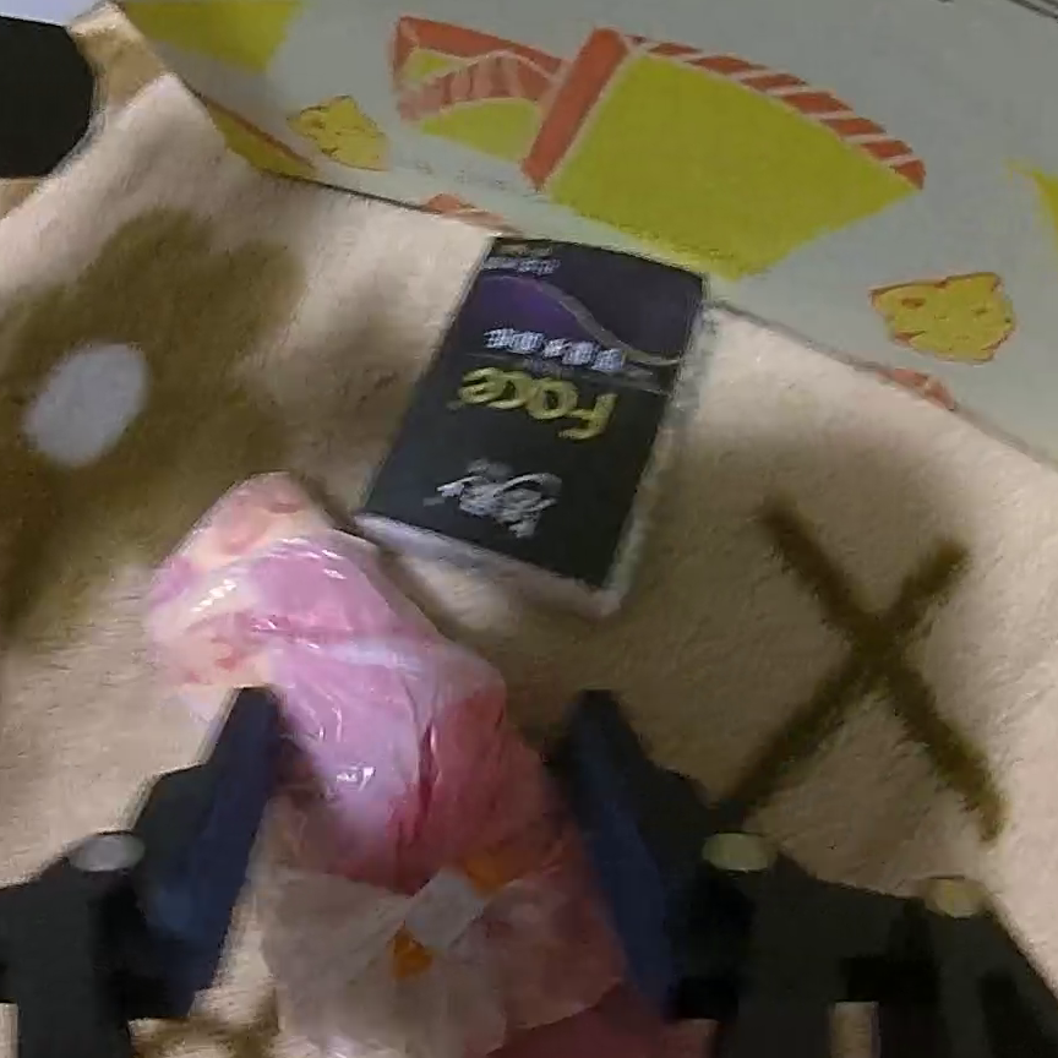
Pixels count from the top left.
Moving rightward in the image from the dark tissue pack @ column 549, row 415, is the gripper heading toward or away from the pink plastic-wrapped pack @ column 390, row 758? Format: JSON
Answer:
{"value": "away from"}
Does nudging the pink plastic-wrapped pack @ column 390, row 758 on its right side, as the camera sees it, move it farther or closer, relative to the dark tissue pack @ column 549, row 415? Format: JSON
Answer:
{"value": "farther"}
